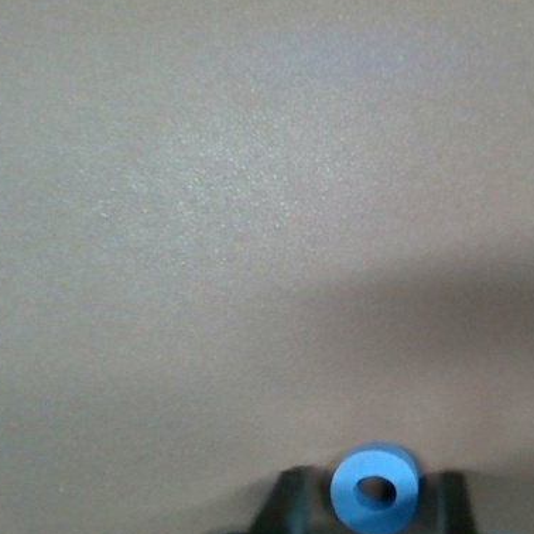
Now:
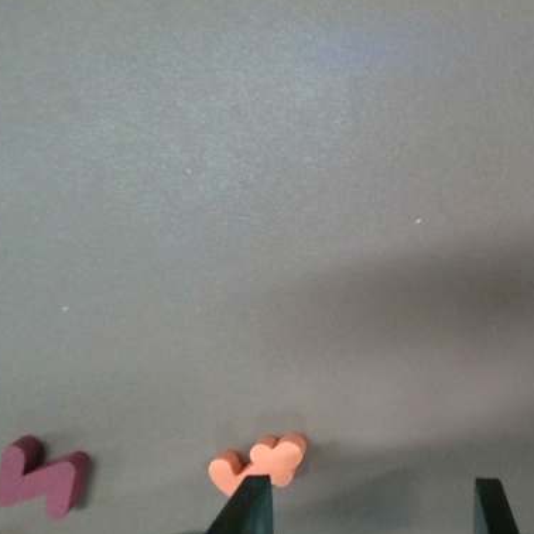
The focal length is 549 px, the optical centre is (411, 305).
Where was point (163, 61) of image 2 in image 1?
[36, 381]
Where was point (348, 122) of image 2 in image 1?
[223, 442]
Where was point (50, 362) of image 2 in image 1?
out of view
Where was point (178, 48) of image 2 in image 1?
[51, 369]
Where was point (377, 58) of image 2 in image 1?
[252, 380]
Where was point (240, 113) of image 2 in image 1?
[114, 432]
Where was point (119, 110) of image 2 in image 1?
out of view
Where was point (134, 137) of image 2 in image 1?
[9, 453]
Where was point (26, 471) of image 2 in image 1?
out of view
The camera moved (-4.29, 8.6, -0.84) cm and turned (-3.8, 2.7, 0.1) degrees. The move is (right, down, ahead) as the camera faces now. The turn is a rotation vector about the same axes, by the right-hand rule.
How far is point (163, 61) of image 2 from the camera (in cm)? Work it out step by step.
Same point in image 1: (36, 381)
Lens distortion: small
Without the rotation = (36, 381) rotated by (3.8, -2.7, -0.1) degrees = (0, 347)
Parallax in y = 347 - 61 = 286 px
Pixels from centre = 347 - 305 = 42 px
Depth = (focal length · move down - pixels from centre · move ahead) / parallax = (549 · 8.6 - 42 · (-0.84)) / 286 = (4721.4 - (-35.28)) / 286 = 4756.68 / 286 = 16.6 cm
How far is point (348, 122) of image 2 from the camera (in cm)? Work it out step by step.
Same point in image 1: (223, 442)
Lens distortion: small
Without the rotation = (223, 442) rotated by (3.8, -2.7, -0.1) degrees = (197, 406)
Parallax in y = 406 - 122 = 284 px
Pixels from centre = 406 - 305 = 101 px
Depth = (focal length · move down - pixels from centre · move ahead) / parallax = (549 · 8.6 - 101 · (-0.84)) / 284 = (4721.4 - (-84.84)) / 284 = 4806.24 / 284 = 16.9 cm
